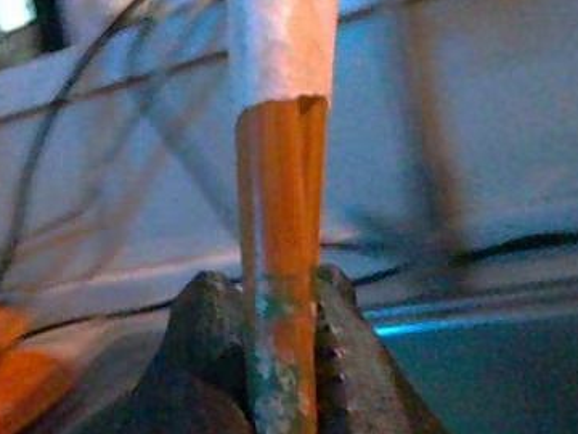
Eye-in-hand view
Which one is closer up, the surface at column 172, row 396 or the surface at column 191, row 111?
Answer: the surface at column 172, row 396
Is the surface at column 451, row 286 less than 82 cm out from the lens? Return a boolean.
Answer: true
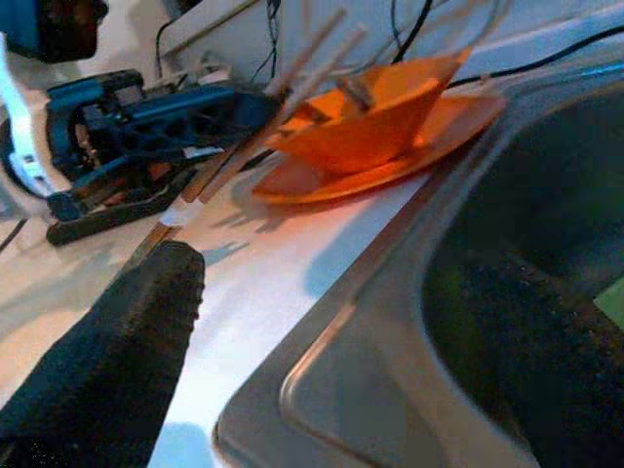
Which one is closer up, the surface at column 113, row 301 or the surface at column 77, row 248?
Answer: the surface at column 113, row 301
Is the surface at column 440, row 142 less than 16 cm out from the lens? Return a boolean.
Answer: false
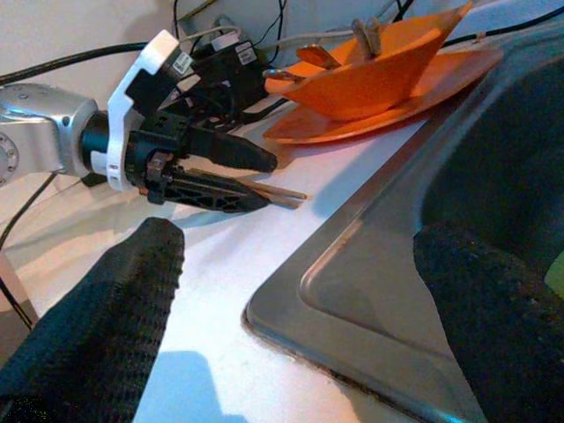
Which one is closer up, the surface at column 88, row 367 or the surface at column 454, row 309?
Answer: the surface at column 88, row 367
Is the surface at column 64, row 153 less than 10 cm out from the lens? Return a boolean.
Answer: false
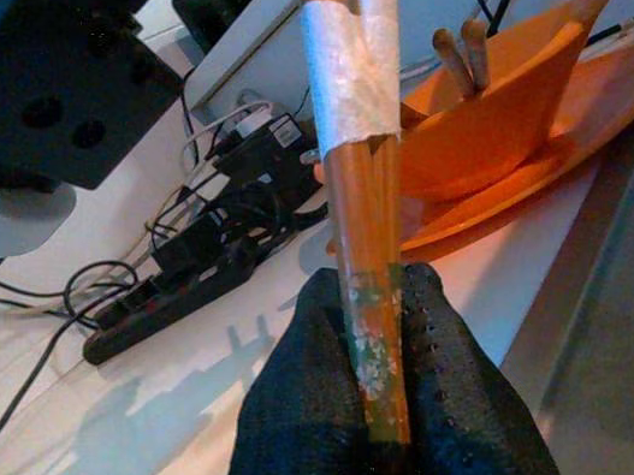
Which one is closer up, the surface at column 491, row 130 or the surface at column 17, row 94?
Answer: the surface at column 17, row 94
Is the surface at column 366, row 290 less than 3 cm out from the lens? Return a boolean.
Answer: false
